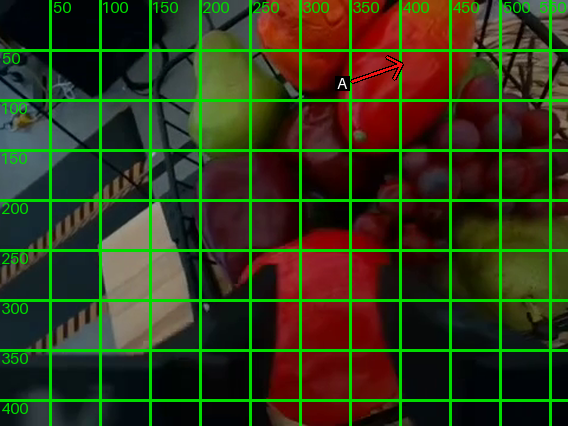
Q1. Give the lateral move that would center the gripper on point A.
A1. Right 1.5 inches.

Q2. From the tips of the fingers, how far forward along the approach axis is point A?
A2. ~3.6 inches.

